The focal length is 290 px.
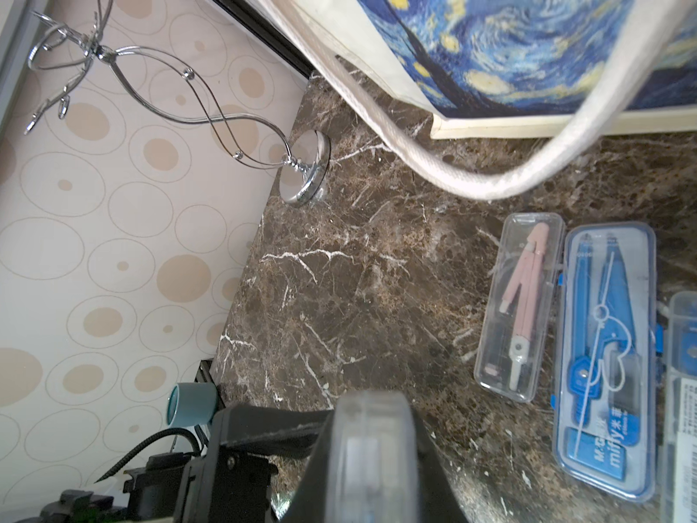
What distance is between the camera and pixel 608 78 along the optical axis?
0.078 meters

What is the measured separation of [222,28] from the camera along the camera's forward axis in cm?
64.3

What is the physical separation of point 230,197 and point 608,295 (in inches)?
28.23

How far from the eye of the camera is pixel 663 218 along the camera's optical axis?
0.585 ft

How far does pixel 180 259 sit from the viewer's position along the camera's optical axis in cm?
68.4

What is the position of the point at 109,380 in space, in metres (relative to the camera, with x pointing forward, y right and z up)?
(0.655, -0.493, -0.230)

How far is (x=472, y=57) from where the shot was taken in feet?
0.515

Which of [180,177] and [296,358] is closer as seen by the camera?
[296,358]

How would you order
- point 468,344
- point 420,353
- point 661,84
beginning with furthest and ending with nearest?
point 420,353 > point 468,344 > point 661,84

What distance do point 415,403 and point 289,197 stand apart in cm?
42.4

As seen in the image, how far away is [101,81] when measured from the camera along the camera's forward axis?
558 millimetres

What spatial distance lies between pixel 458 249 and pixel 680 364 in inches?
6.81

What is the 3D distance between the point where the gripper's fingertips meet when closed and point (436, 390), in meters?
0.203

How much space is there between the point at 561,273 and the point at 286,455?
0.229m

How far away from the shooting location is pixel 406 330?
316mm

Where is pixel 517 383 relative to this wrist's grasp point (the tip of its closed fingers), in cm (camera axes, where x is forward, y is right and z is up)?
(11.7, 12.0, -3.6)

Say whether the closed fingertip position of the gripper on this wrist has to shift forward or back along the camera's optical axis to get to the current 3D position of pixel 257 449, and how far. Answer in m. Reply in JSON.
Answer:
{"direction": "forward", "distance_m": 0.085}

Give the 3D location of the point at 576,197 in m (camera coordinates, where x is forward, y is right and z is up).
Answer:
(0.220, 0.185, 0.048)

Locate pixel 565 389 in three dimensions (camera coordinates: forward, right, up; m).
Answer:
(0.187, 0.148, -0.081)

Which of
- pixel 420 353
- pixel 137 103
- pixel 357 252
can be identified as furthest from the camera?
pixel 137 103

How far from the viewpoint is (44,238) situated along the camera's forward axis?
0.557 m

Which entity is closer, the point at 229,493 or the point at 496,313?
the point at 229,493

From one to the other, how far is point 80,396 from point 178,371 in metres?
0.166

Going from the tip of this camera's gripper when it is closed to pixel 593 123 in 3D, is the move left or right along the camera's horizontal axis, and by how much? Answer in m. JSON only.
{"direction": "right", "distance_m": 0.074}

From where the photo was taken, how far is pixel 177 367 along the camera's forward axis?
2.386ft

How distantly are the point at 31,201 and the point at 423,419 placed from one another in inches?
27.61

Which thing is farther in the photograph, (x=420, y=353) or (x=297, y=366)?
(x=297, y=366)
